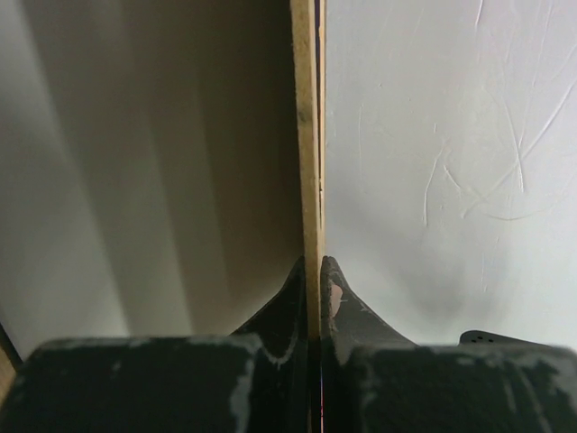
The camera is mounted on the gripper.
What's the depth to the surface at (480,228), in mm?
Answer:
roughly 506 millimeters
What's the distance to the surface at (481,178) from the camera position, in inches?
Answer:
roughly 18.8 inches
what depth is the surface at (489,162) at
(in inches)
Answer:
roughly 18.4 inches
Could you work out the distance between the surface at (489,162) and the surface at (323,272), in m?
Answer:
roughly 0.434 meters
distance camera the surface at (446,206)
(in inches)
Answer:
roughly 20.0 inches
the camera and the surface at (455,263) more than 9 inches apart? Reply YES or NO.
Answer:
YES
